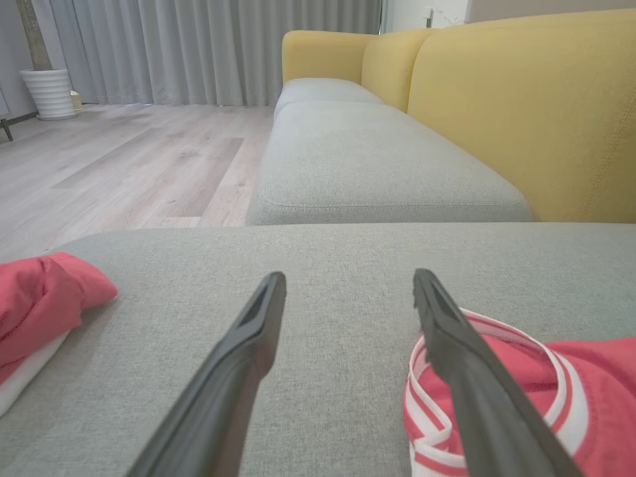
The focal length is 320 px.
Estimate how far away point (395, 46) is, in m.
1.659
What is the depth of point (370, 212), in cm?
58.0
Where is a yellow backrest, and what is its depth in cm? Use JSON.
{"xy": [585, 112], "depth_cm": 56.7}
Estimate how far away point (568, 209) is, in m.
0.627
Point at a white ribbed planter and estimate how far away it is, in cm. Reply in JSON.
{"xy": [48, 93], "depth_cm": 244.0}
